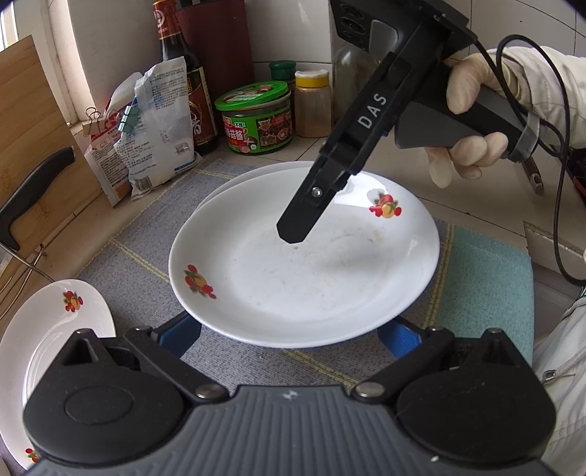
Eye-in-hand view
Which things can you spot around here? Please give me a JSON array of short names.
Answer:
["white plates", "woven mat", "wooden board", "dark glass bottle", "green-lidded container", "small jar", "crumpled packet", "black handheld device", "gloved hand"]
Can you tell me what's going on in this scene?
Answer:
A person wearing pale gloves holds a black handheld device whose tip reaches a white plate with fruit decorations. The plate is above a woven mat on a counter, with a bottle, jars and a packet standing behind it. Another white plate is off to the left, and a black gripper with blue parts is in the foreground.
closer one? pixel (327,361) / the grey mat located at (154,234)
Answer:
Pixel (327,361).
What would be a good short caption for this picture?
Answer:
Handling a plate on a kitchen counter
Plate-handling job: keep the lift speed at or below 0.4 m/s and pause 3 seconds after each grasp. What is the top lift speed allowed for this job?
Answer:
0.4 m/s
